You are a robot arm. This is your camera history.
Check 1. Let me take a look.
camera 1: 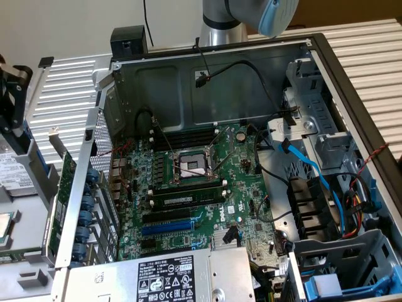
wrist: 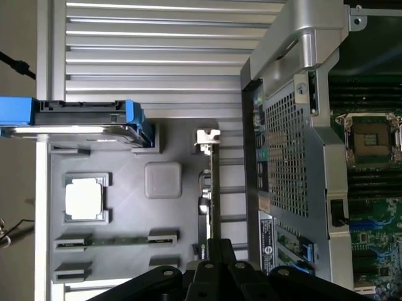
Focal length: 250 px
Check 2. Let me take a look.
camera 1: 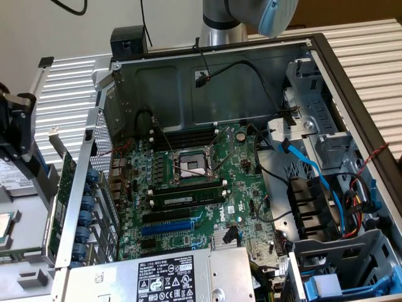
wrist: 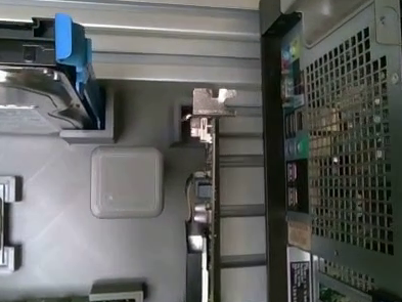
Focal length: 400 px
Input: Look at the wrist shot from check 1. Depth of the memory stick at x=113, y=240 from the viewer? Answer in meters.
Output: 0.316 m
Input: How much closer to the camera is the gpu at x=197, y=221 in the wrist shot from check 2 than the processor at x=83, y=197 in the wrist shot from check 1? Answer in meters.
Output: 0.072 m
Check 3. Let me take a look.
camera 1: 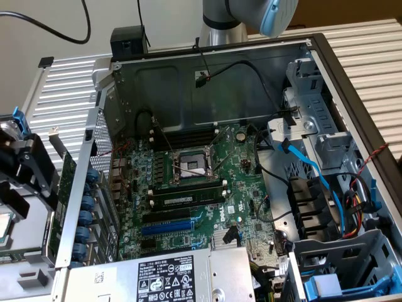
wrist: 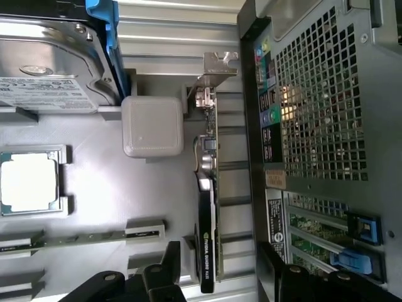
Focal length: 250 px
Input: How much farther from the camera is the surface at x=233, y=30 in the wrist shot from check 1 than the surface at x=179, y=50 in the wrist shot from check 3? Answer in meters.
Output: 0.087 m
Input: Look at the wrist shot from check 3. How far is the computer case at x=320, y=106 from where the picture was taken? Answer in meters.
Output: 0.175 m
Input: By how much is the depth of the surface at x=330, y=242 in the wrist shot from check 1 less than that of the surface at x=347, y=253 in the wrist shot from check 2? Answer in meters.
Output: 0.042 m
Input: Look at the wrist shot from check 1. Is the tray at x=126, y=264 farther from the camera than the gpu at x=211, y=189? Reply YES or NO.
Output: YES
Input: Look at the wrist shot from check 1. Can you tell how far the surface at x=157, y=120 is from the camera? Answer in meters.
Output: 0.337 m
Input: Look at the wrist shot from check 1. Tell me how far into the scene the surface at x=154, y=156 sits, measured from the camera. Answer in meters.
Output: 0.329 m
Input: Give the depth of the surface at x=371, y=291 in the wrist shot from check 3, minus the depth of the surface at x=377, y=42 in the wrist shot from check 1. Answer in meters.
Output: -0.163 m
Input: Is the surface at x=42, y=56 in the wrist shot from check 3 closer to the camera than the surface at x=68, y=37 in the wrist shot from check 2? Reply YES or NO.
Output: YES
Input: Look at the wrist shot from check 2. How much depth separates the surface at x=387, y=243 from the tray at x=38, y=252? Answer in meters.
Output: 0.099 m
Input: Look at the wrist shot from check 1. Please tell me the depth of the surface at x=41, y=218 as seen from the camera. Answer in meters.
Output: 0.312 m
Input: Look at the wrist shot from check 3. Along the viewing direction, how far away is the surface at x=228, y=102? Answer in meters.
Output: 0.277 m
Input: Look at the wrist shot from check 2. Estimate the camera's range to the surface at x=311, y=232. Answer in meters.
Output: 0.260 m
